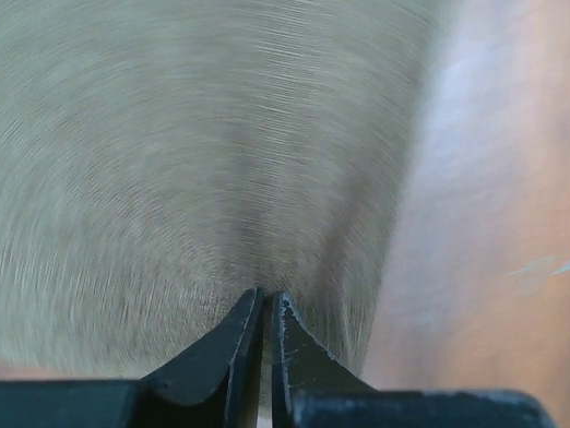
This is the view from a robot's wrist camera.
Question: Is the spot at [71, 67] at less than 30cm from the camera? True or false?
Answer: True.

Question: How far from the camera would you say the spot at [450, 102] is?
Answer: About 13.8cm.

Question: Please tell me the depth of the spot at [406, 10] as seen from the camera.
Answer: About 13.5cm.

